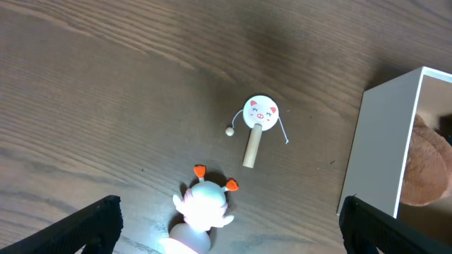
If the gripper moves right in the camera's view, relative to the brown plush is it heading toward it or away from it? Toward it.
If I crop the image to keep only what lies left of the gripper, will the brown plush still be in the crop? No.
